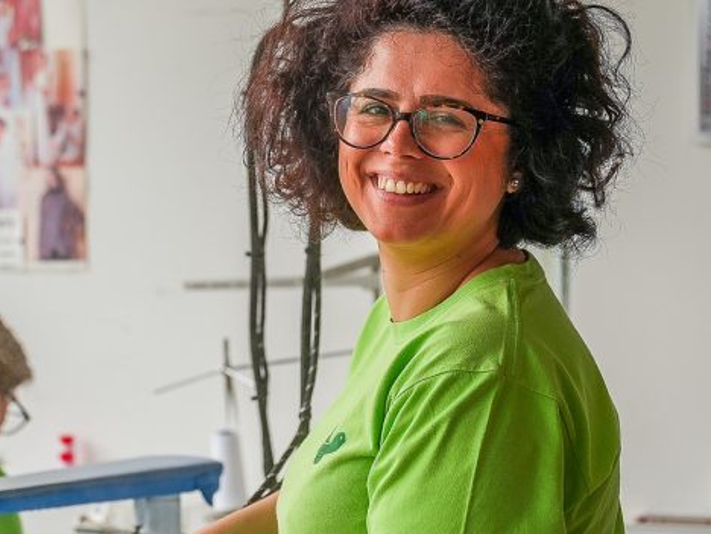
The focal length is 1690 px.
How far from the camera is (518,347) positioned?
1140mm

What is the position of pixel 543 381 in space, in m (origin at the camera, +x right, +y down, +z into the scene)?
(0.13, 0.08, 1.13)

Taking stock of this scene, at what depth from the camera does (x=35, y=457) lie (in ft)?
10.8

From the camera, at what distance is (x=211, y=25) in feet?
10.3

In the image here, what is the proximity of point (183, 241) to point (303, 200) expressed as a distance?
69.6 inches

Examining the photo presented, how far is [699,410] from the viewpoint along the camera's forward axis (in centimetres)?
281

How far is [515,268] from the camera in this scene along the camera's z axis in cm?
122

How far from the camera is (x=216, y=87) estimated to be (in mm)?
3157

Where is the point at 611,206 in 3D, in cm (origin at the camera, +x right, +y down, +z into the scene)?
(43, -10, 282)

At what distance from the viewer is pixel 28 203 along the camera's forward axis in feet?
10.8

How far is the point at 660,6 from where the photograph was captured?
2.82m

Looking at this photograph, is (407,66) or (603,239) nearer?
(407,66)

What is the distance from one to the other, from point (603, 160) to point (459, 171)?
0.17m

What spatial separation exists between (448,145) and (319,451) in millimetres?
244

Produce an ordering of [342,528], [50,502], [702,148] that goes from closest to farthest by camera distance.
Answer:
[342,528], [50,502], [702,148]

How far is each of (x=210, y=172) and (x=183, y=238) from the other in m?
0.13

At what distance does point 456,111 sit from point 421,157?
4cm

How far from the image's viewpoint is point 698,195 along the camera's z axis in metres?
2.81

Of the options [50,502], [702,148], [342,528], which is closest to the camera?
[342,528]

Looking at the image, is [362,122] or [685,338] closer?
[362,122]

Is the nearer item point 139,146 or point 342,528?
point 342,528

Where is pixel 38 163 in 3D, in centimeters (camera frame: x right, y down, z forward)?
(-61, -20, 328)

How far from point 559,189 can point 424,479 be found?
30 centimetres
